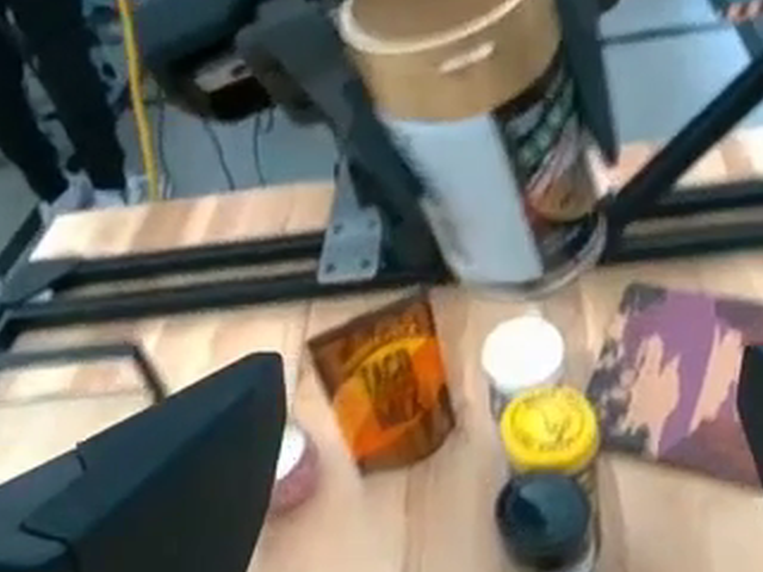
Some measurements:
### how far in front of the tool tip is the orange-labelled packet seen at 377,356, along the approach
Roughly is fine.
approx. 32 cm

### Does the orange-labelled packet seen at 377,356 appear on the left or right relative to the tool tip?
left

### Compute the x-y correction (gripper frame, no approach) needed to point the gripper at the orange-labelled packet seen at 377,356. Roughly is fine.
left: 6 cm / down: 17 cm

